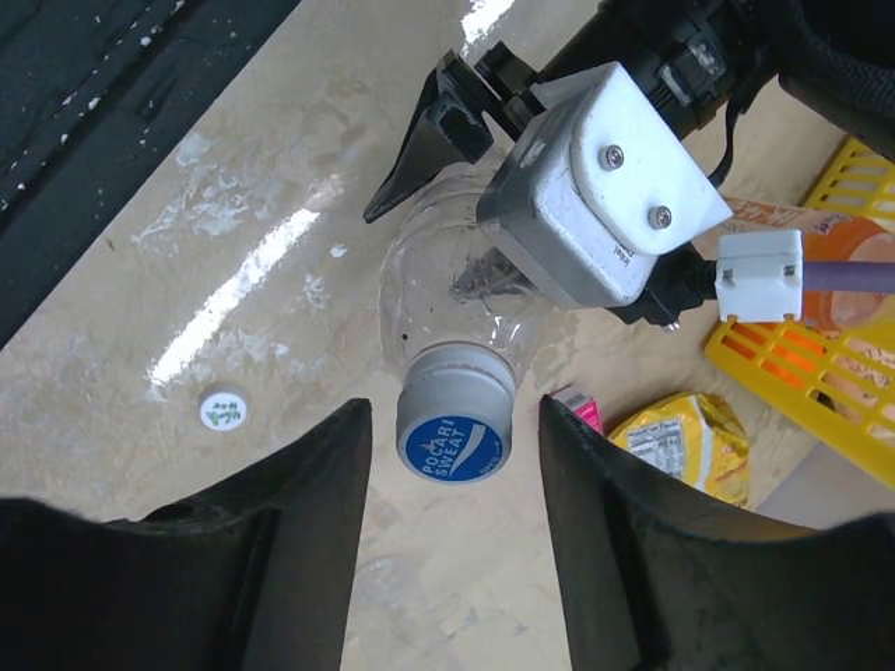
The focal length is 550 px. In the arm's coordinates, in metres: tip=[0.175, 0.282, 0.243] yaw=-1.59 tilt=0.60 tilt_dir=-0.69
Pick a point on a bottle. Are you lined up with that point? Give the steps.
Bottle: pixel (462, 315)
Where the gripper would land, going straight down: (453, 410)
Gap right in the picture ≈ 0.010 m
Gap up in the picture ≈ 0.021 m
Picture right, in the arm's axes = (cos(yaw), sin(yaw)) = (cos(-1.59), sin(-1.59)) = (-0.019, -1.000)
Picture up, in the arm's axes = (-sin(yaw), cos(yaw)) = (1.000, -0.019)
Move = gap right * picture right + gap up * picture up = 0.010 * (-0.019, -1.000) + 0.021 * (1.000, -0.019) = (0.021, -0.010) m
New position = tip + move = (0.175, 0.282) + (0.021, -0.010) = (0.196, 0.272) m
Distance to move = sqrt(0.021^2 + (-0.010)^2) = 0.023 m
Lined up (within 0.02 m)? 0.023 >= 0.02, so no
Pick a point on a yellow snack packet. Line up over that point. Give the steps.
Yellow snack packet: pixel (691, 436)
Where the gripper would land, going straight down: (453, 410)
Gap right in the picture ≈ 0.309 m
Gap up in the picture ≈ -0.203 m
Picture right, in the arm's axes = (cos(yaw), sin(yaw)) = (cos(-1.59), sin(-1.59)) = (-0.019, -1.000)
Picture up, in the arm's axes = (-sin(yaw), cos(yaw)) = (1.000, -0.019)
Move = gap right * picture right + gap up * picture up = 0.309 * (-0.019, -1.000) + (-0.203) * (1.000, -0.019) = (-0.209, -0.305) m
New position = tip + move = (0.175, 0.282) + (-0.209, -0.305) = (-0.034, -0.023) m
Distance to move = sqrt((-0.209)^2 + (-0.305)^2) = 0.370 m
Lined up already (within 0.02 m)? 0.370 >= 0.02, so no
